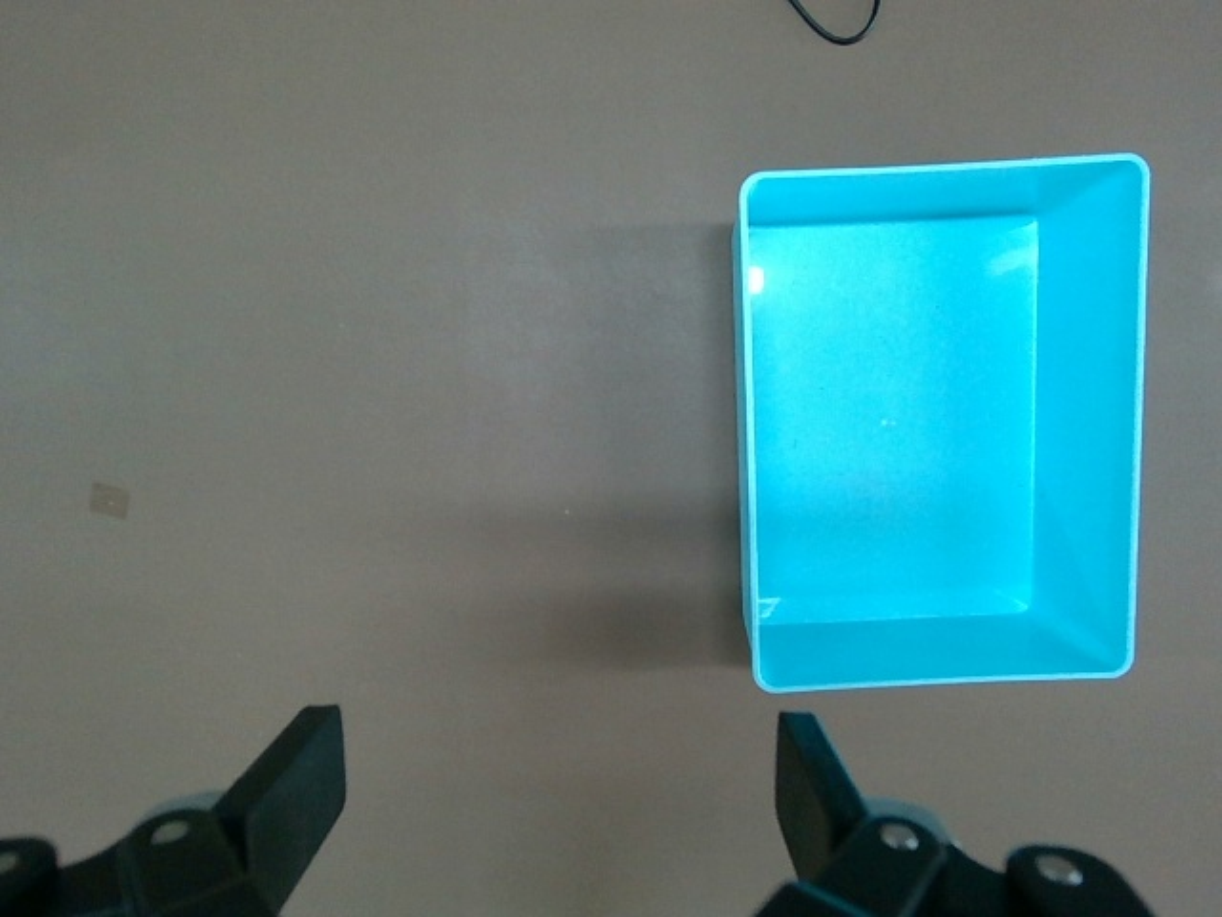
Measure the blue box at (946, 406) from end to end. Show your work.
Actual size ≈ 31.8 cm
Edge pixels: (940, 165), (954, 681)
Apparent size = √((954 − 940)² + (681 − 165)²) = 516 px
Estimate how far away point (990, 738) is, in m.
0.572
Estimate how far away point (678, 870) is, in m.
0.588
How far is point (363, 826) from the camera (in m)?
0.588
